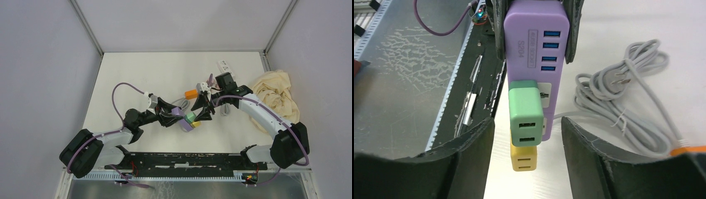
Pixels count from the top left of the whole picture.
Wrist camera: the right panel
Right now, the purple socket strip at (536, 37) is 7 centimetres from the gripper tips.
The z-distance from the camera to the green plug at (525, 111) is 14 centimetres.
